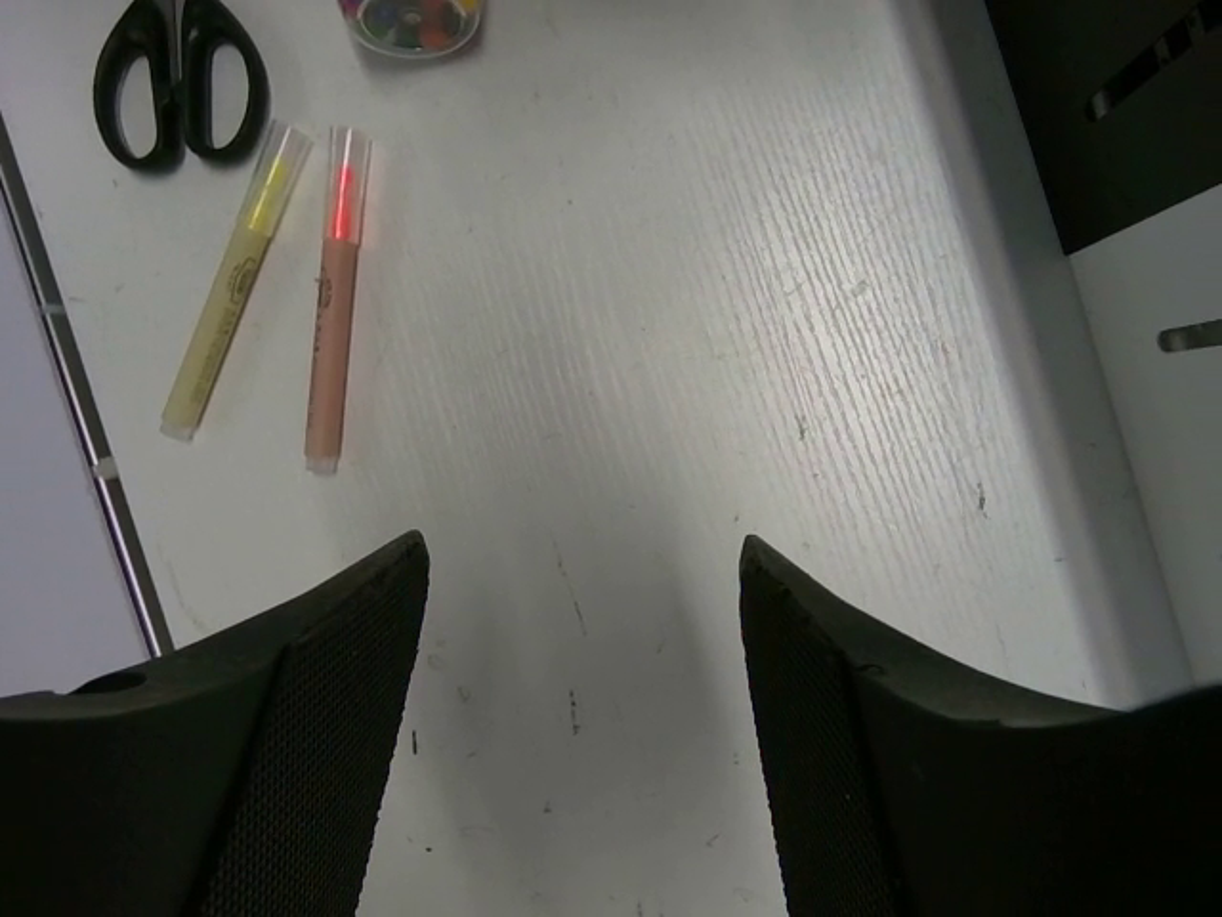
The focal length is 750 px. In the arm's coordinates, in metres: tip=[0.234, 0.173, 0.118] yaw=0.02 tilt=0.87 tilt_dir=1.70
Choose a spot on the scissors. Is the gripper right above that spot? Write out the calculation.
Scissors: at (182, 79)
Going straight down, the gripper lands at: (632, 509)
Error right in the image ≈ -0.161 m
Error up in the image ≈ 0.151 m
Image right, in the arm's axes = (cos(yaw), sin(yaw)) = (cos(0.02), sin(0.02)) = (1.000, 0.020)
Image up, in the arm's axes = (-sin(yaw), cos(yaw)) = (-0.020, 1.000)
Move = error right × image right + error up × image up = -0.161 × (1.000, 0.020) + 0.151 × (-0.020, 1.000) = (-0.164, 0.148) m
Target = tip + move = (0.234, 0.173) + (-0.164, 0.148) = (0.070, 0.321) m
Length of the move = √((-0.164)² + 0.148²) = 0.221 m
Lined up (within 0.02 m)? 0.221 ≥ 0.02, so no
